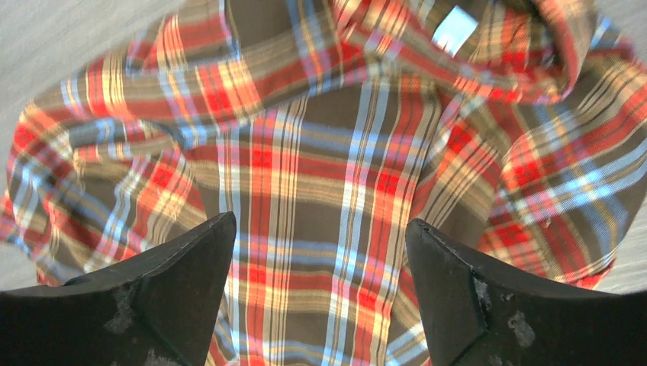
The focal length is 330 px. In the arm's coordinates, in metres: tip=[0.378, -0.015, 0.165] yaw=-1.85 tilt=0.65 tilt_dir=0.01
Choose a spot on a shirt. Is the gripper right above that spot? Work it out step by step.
Shirt: pixel (288, 112)
Where the gripper would land: (356, 162)
Gap right in the image ≈ -0.057 m
Gap up in the image ≈ 0.042 m
Image right, in the arm's axes = (cos(yaw), sin(yaw)) = (cos(-1.85), sin(-1.85)) = (-0.276, -0.961)
Image up, in the arm's axes = (-sin(yaw), cos(yaw)) = (0.961, -0.276)
Move = gap right × image right + gap up × image up = -0.057 × (-0.276, -0.961) + 0.042 × (0.961, -0.276) = (0.056, 0.043) m
Target = tip + move = (0.378, -0.015) + (0.056, 0.043) = (0.434, 0.028) m
Length of the move = √(0.056² + 0.043²) = 0.071 m
Lined up (within 0.02 m)? 0.071 ≥ 0.02, so no
